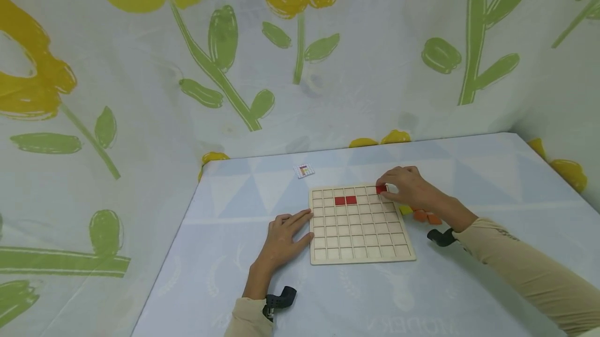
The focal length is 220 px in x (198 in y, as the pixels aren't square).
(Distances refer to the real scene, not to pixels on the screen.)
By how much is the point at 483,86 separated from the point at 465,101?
5.1 centimetres

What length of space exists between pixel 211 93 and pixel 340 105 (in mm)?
353

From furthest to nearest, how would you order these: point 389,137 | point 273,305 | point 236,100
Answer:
point 389,137, point 236,100, point 273,305

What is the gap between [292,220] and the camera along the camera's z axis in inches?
21.37

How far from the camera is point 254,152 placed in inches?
29.52

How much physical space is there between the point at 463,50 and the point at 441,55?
44 millimetres

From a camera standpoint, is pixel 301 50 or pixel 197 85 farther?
pixel 197 85

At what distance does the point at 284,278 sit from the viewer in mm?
472

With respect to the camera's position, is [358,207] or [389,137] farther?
[389,137]

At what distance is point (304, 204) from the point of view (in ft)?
1.940

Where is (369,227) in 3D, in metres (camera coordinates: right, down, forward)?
(0.161, 0.156, 0.520)

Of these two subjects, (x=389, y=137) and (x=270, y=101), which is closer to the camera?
(x=270, y=101)

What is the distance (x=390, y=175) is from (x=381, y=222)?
126mm

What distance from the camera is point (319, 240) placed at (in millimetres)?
518

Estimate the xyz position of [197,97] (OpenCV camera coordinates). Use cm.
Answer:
(-28.3, -21.4, 59.6)

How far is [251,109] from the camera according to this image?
0.629 m

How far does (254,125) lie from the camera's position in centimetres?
66.9

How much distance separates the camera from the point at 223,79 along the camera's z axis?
22.17 inches

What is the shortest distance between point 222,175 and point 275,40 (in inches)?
18.29

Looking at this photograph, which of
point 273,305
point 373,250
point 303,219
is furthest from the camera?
point 303,219

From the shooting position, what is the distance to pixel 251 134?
699 mm

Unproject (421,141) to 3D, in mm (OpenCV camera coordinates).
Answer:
(363, -88, 667)

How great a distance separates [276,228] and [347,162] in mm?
311
